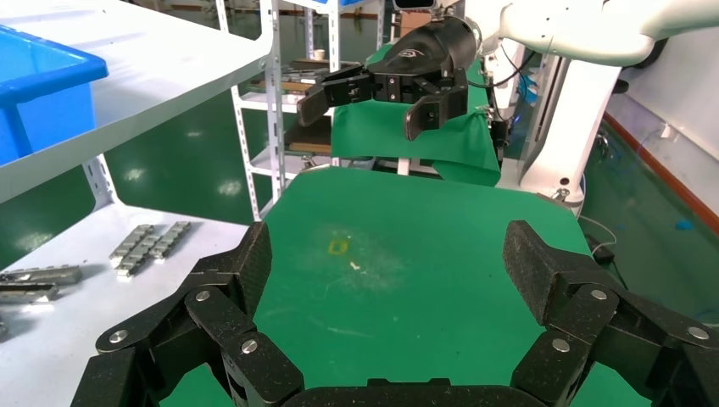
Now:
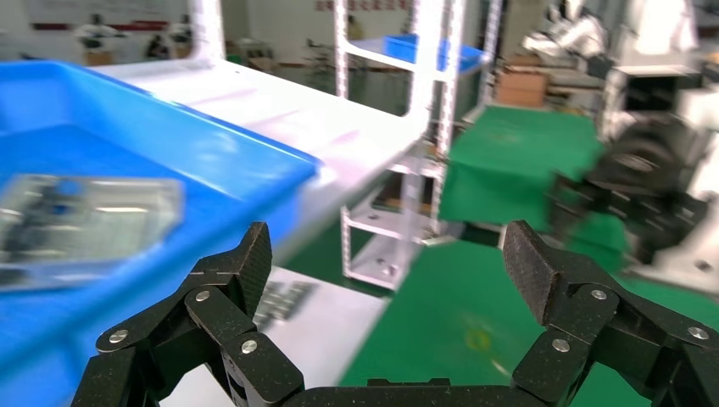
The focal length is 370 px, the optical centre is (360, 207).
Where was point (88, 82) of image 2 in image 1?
out of view
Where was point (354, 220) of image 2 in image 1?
[256, 167]
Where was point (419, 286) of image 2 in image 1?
[289, 208]
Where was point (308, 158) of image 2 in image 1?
[91, 58]
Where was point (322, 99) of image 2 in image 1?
[165, 23]
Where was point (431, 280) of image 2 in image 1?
[302, 202]
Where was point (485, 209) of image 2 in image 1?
[376, 142]
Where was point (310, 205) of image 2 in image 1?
[115, 114]
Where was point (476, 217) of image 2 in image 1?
[369, 153]
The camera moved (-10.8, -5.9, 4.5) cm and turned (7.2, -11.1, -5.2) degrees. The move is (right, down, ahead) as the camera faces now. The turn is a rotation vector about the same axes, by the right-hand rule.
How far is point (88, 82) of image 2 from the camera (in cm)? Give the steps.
Same point in image 1: out of view, so can't triangulate
Estimated depth: about 40.3 cm
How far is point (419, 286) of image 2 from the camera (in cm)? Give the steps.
Same point in image 1: (289, 208)
Lens distortion: small
Without the rotation = (289, 208) rotated by (-7.2, 11.1, 5.2) degrees = (359, 251)
Shift in x = 359 - 419 = -60 px
Pixels from centre = 359 - 360 = -1 px
Depth = (focal length * move right - pixels from centre * move ahead) / shift = (370 * (-10.8) - (-1) * 4.5) / (-60) = (-3996 - (-4.5)) / (-60) = -3991.5 / (-60) = 66.5 cm
